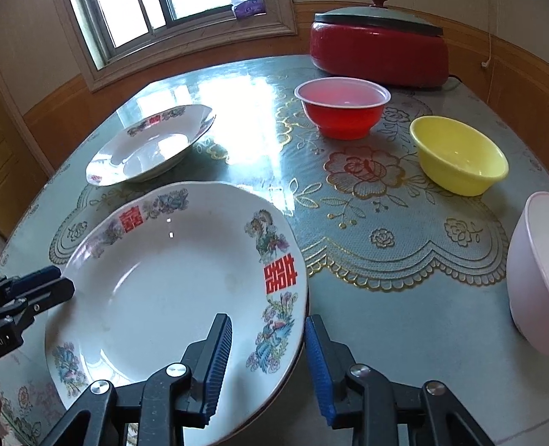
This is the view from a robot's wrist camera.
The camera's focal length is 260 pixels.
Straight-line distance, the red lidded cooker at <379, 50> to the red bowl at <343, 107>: 10.9 in.
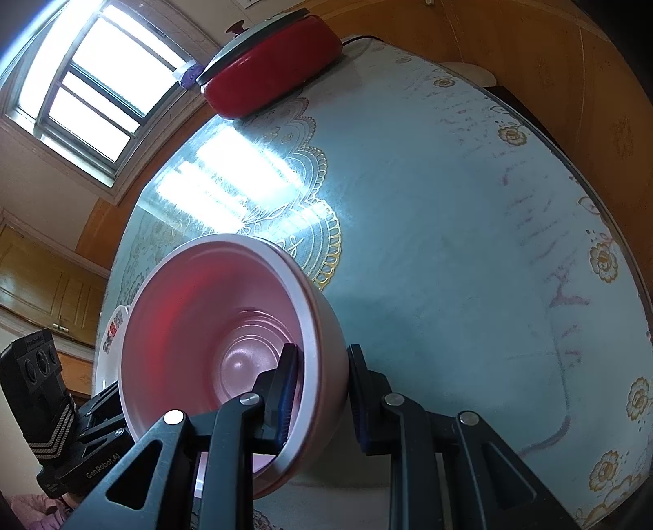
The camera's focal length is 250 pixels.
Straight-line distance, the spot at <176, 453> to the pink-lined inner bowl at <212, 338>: 4.4 in.
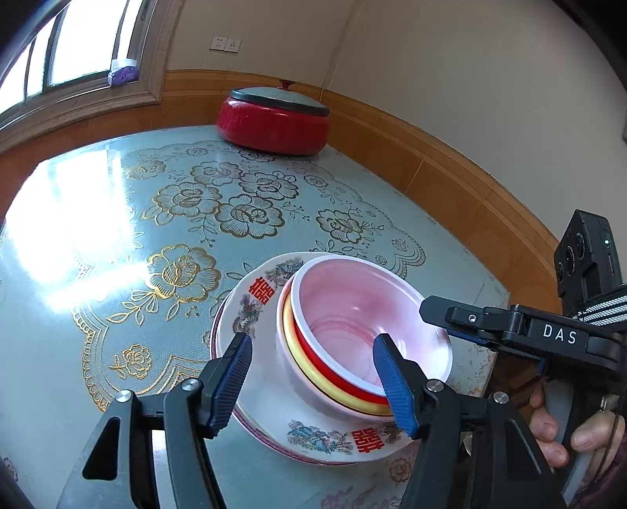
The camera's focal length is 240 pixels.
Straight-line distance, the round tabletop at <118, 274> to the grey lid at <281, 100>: 20.3 in.
